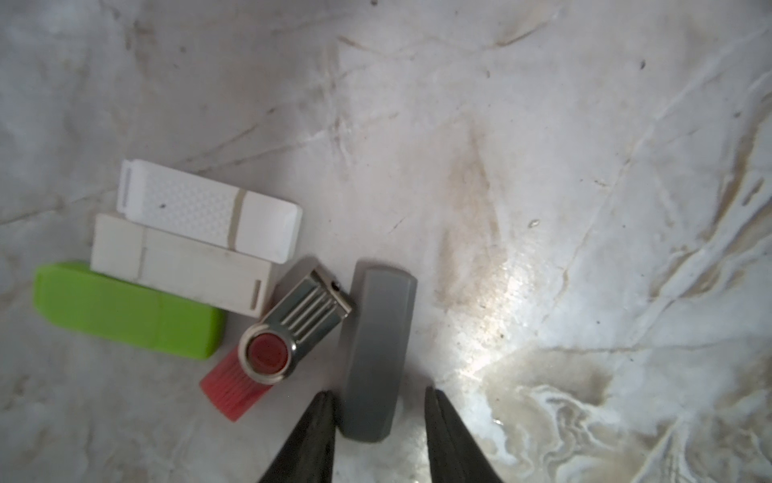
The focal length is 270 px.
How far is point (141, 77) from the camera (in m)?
0.079
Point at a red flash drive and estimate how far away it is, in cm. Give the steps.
Location: (234, 389)
Edge pixels: (214, 405), (337, 283)
Size in pixels = √((337 - 214)² + (405 - 283)²) = 173 px
Real size ≈ 5.1 cm
Depth = focal length × real size / size in pixels = 270 × 5.1 / 173 = 8.0 cm
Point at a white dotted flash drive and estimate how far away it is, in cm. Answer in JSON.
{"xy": [200, 204], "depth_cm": 7.6}
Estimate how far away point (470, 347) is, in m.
0.090
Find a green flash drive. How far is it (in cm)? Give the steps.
Location: (125, 310)
Edge pixels: (116, 341), (135, 284)
Size in pixels = √((135 - 116)² + (341 - 284)²) = 60 px
Real size ≈ 1.6 cm
Depth = focal length × real size / size in pixels = 270 × 1.6 / 60 = 7.2 cm
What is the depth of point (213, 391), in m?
0.082
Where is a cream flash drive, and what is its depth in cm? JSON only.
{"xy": [179, 263], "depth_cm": 7.7}
